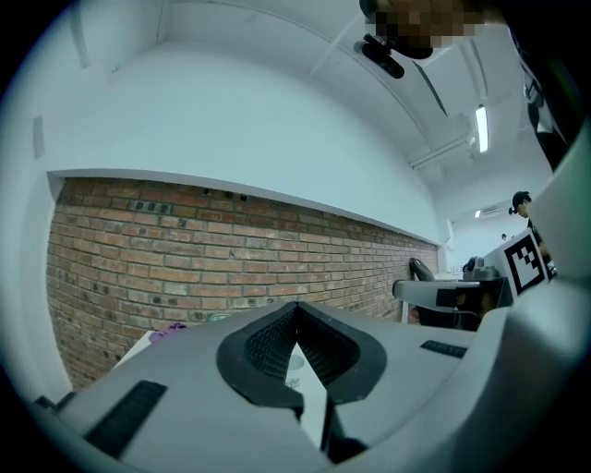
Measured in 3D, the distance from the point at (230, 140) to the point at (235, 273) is 630 mm.
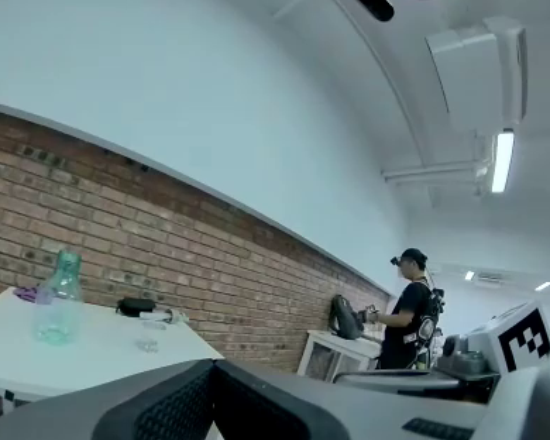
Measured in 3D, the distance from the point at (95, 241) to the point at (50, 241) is 192 mm.
